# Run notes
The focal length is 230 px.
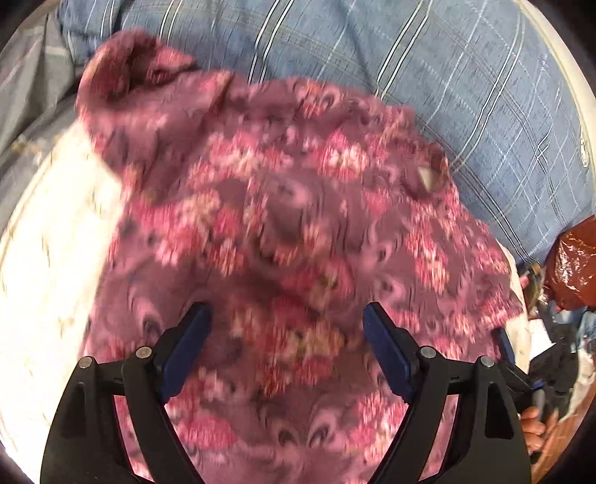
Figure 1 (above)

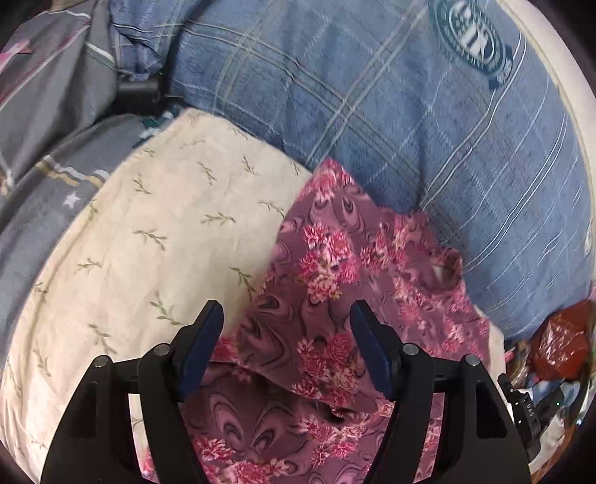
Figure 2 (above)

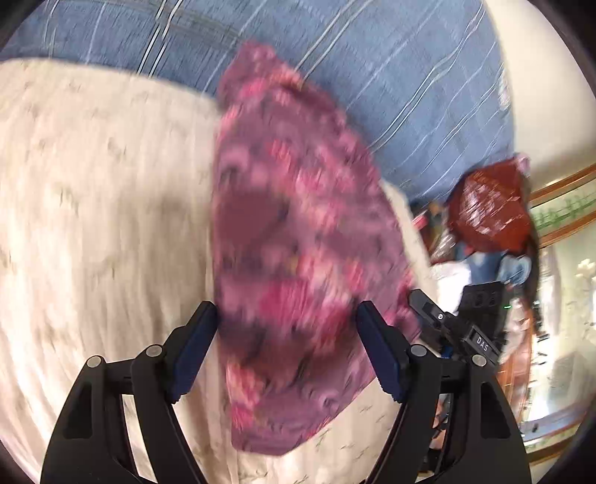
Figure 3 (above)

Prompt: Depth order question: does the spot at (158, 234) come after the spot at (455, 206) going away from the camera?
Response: no

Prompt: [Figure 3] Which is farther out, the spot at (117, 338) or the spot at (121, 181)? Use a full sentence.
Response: Of the spot at (117, 338) and the spot at (121, 181), the one sitting further away is the spot at (121, 181).

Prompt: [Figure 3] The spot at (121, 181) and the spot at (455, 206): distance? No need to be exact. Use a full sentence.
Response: Measured in 3D, the distance from the spot at (121, 181) to the spot at (455, 206) is 57 centimeters.

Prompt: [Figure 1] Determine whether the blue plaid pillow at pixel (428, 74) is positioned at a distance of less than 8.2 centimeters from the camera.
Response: no

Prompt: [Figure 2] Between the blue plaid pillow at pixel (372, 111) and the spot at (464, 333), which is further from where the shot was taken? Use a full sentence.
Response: Between the spot at (464, 333) and the blue plaid pillow at pixel (372, 111), the more distant from the lens is the spot at (464, 333).

